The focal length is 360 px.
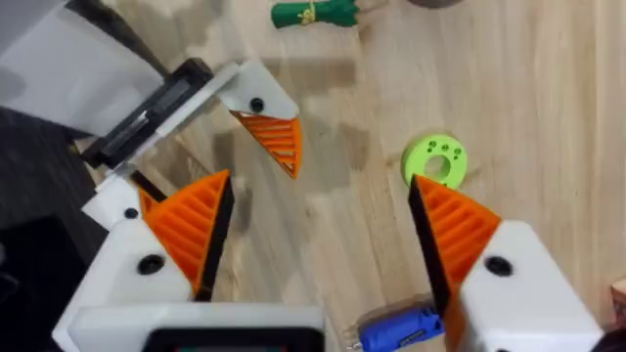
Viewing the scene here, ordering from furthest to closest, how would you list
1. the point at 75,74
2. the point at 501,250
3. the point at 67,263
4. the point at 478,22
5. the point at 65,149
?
the point at 67,263 → the point at 65,149 → the point at 478,22 → the point at 75,74 → the point at 501,250

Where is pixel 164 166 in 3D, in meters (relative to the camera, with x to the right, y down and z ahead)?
(-0.190, -0.005, 0.444)

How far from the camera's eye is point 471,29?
0.452 m

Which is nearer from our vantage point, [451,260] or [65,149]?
[451,260]

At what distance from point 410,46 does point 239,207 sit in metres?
0.302

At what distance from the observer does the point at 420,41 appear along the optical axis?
17.60 inches

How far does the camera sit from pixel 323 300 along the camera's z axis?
532mm

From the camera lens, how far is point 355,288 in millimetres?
535

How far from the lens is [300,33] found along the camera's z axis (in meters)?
0.424

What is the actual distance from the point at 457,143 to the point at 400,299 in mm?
256

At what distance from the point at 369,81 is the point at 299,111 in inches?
3.77

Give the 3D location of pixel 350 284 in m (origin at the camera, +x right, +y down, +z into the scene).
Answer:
(0.049, 0.169, 0.532)

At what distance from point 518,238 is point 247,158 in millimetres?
369

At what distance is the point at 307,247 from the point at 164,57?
0.304 metres

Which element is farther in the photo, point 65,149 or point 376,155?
point 65,149

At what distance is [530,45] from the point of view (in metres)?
0.470

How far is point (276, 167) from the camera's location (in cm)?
46.5

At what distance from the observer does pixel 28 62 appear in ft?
0.536

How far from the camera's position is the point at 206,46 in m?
0.413

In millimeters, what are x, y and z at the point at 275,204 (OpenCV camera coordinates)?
(-56, 46, 480)

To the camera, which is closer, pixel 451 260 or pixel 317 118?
pixel 451 260

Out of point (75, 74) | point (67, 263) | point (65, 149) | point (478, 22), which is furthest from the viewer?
point (67, 263)

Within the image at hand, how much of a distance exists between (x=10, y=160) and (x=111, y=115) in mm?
1377
